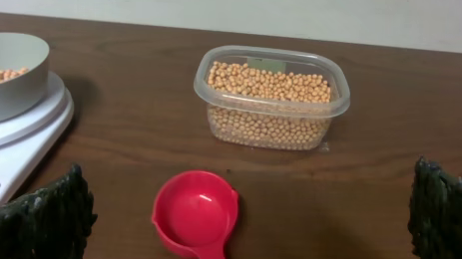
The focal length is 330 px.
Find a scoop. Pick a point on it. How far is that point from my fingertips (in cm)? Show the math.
Where the fingertips would meet: at (243, 202), depth ~ 9.5 cm
Scoop: at (195, 213), depth ~ 26.2 cm
Forward = object depth - fingertip depth = 26.2 - 9.5 = 16.7 cm
Right of the fingertips ~ -4.0 cm
Down from the fingertips ~ 7.1 cm
Straight-line distance = sqrt(forward**2 + right**2 + down**2) = sqrt(16.7**2 + (-4.0)**2 + 7.1**2) = 18.6 cm
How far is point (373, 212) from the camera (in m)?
0.290
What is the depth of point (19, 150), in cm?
29.2
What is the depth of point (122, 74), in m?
0.460
